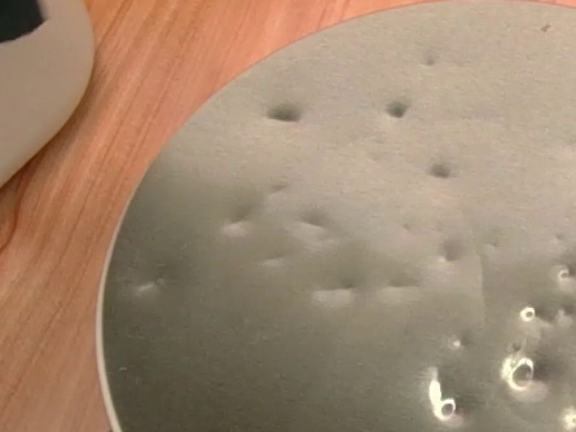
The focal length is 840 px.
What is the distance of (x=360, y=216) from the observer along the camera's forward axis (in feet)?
0.302

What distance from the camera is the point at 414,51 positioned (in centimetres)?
10.5

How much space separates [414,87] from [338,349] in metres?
0.035

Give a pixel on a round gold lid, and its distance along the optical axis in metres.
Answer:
(482,317), 0.082 metres

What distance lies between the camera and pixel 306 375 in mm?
83

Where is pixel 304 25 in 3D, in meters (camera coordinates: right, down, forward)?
(0.005, -0.047, 0.217)

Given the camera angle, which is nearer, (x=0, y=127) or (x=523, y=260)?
(x=523, y=260)

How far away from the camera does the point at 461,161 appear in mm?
94

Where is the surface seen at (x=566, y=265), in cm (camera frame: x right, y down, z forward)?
(2.8, 0.5, 8.3)

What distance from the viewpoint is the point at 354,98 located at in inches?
4.03

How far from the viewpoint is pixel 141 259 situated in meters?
0.095

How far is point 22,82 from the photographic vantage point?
0.601 feet

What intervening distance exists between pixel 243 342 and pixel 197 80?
134 millimetres

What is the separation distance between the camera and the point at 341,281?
88 millimetres

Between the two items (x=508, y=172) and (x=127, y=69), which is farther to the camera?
(x=127, y=69)

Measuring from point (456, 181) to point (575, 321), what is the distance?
21 millimetres

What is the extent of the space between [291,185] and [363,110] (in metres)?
0.013

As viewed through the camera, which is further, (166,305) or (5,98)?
(5,98)
